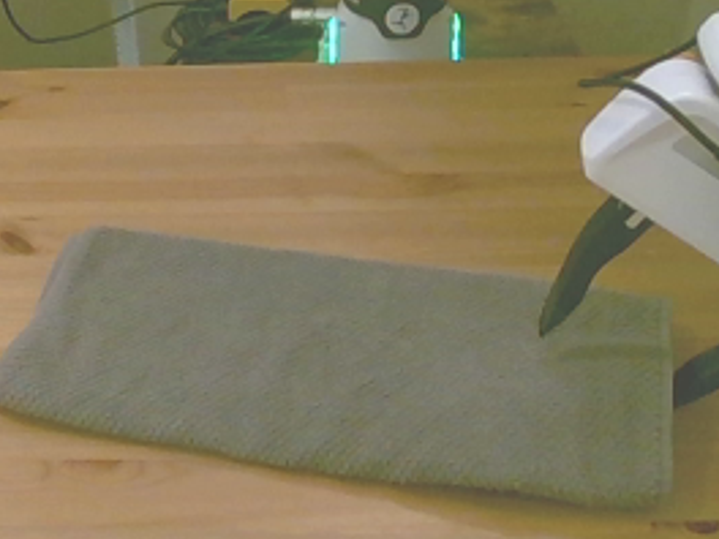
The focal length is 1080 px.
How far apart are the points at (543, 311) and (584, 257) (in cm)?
4.6
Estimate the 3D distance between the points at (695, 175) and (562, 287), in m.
0.103
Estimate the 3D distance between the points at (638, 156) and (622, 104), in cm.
2.8
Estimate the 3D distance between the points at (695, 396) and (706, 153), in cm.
15.6
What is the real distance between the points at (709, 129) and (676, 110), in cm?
2.3
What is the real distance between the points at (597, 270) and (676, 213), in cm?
5.5
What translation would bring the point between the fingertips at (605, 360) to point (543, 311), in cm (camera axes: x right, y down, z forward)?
-3.8, -2.9, -0.4
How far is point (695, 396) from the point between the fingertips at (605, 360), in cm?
5.1
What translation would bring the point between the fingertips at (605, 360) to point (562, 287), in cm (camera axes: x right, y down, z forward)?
-3.1, -4.5, -1.7
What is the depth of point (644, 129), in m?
0.541
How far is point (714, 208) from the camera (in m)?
0.555
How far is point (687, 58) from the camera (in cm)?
54.9
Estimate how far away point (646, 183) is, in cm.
55.7
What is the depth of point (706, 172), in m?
0.548
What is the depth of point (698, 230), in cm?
56.2
